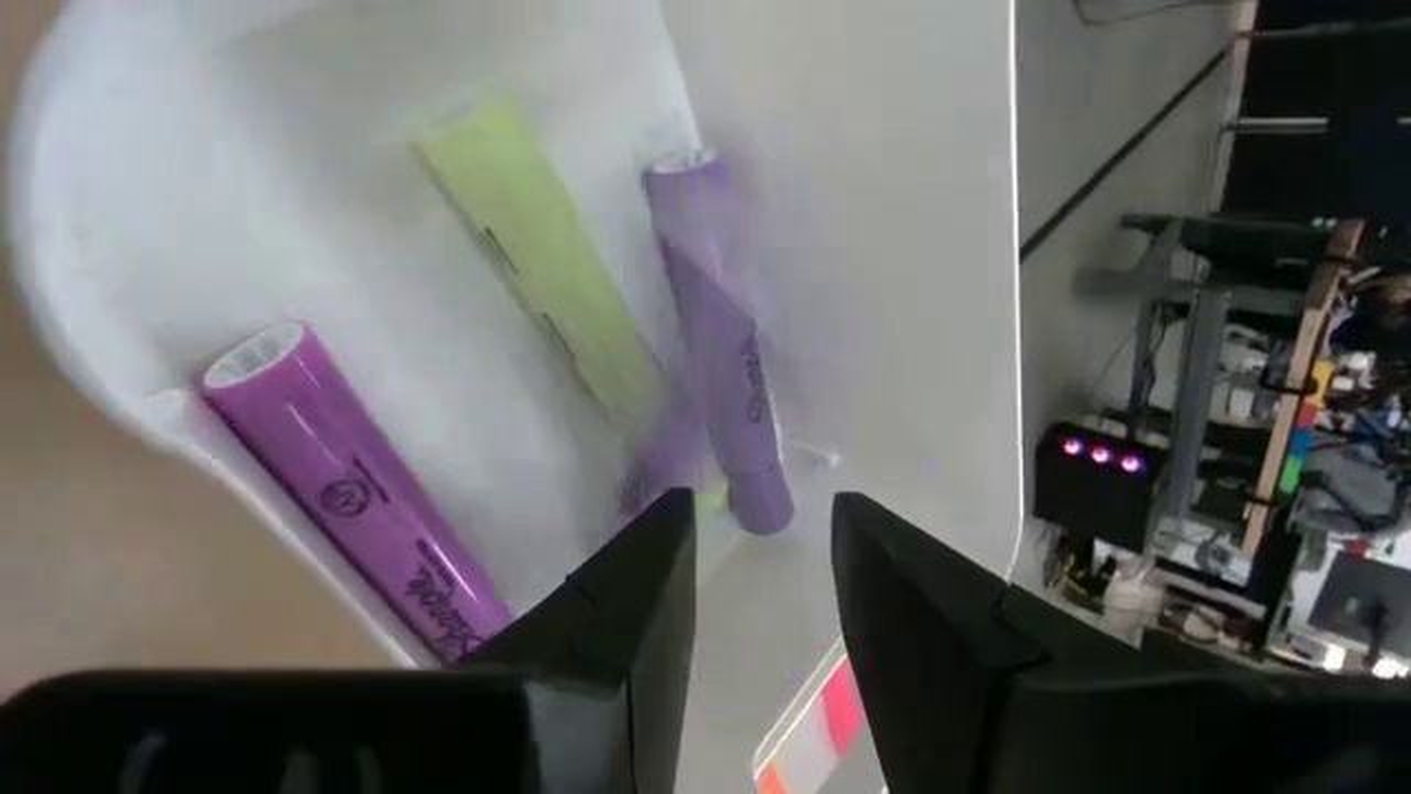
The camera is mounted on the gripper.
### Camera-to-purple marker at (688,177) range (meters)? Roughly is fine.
Around 0.16 m.

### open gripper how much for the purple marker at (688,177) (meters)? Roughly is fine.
Around 0.02 m.

